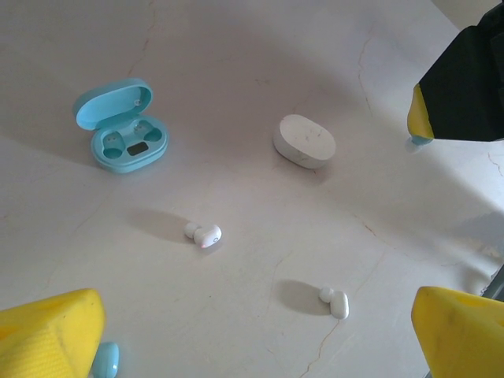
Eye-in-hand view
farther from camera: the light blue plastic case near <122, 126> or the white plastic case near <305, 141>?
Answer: the white plastic case
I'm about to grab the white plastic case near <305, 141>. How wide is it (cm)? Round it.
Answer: 6 centimeters
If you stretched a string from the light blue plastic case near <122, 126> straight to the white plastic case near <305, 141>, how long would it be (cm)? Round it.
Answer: 16 centimeters
